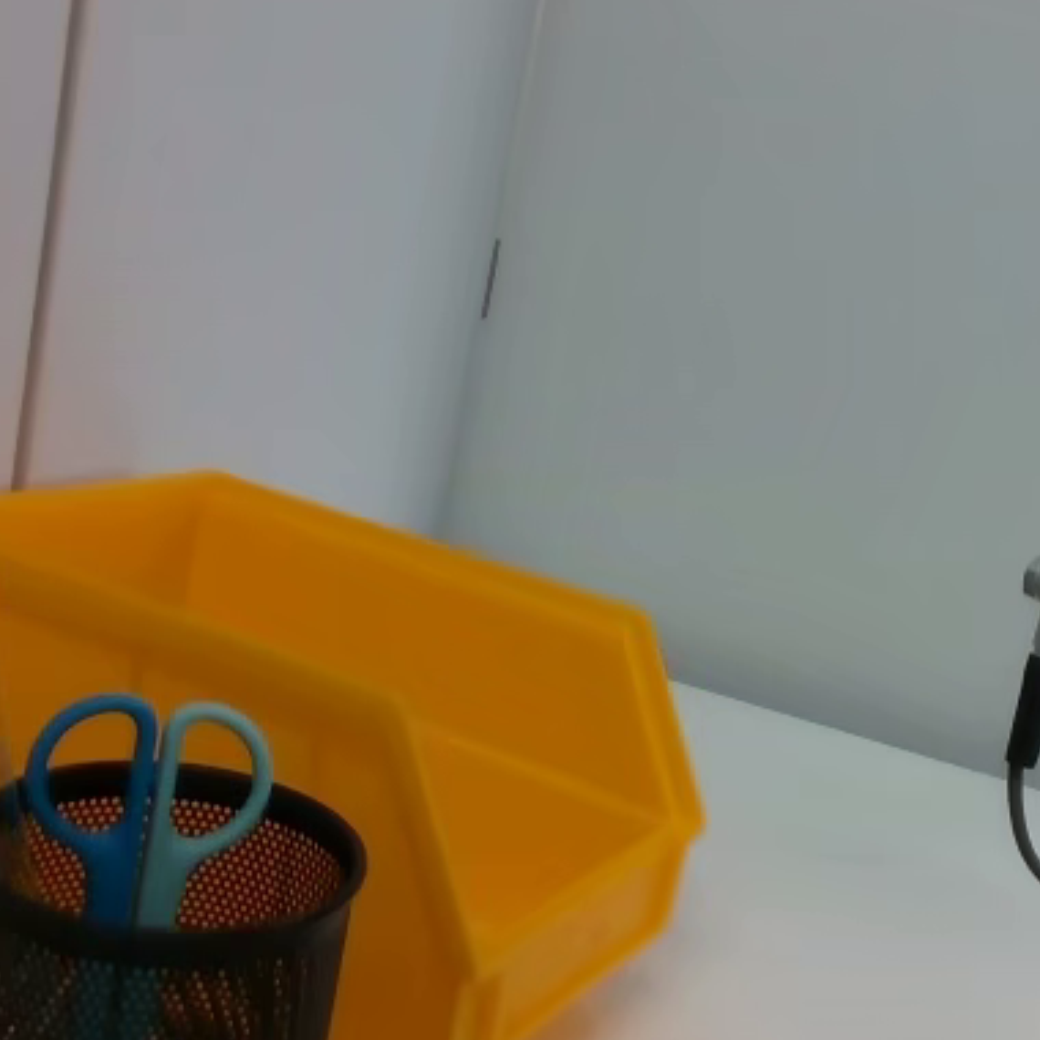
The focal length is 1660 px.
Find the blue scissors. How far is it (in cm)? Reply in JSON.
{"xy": [140, 860], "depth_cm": 37.4}
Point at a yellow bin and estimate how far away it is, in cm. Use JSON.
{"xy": [474, 707], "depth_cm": 55.4}
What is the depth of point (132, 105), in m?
0.561
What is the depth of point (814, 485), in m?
0.869
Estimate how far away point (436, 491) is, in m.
0.929
